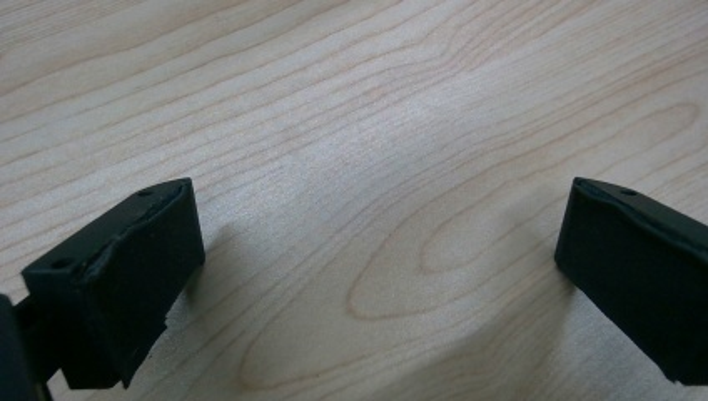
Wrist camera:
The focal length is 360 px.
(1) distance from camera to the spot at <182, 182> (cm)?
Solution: about 8.1 cm
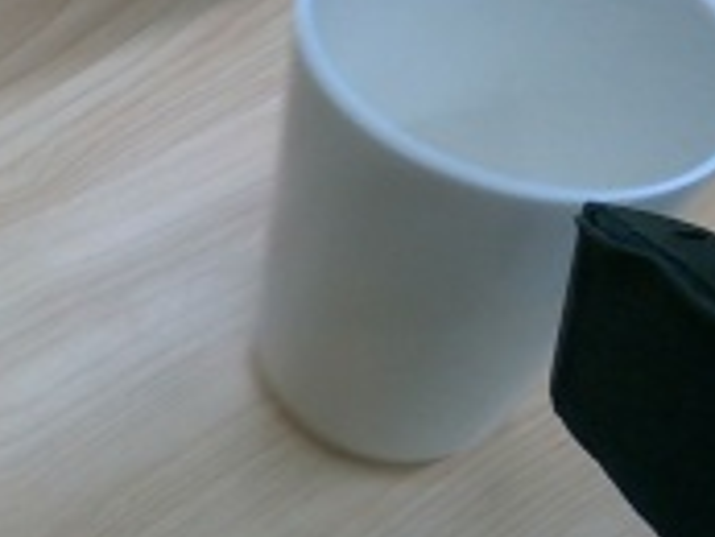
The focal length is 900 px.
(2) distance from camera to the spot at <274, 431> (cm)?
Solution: about 21.8 cm
